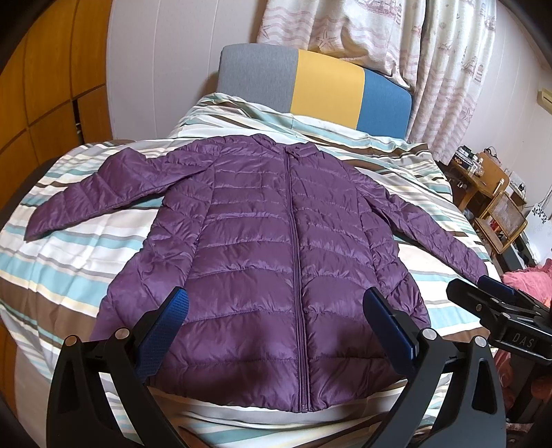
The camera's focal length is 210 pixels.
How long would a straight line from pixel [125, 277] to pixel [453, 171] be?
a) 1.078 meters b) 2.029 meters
b
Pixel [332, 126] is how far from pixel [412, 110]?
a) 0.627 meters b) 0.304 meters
a
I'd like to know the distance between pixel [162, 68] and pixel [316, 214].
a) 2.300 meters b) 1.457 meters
b
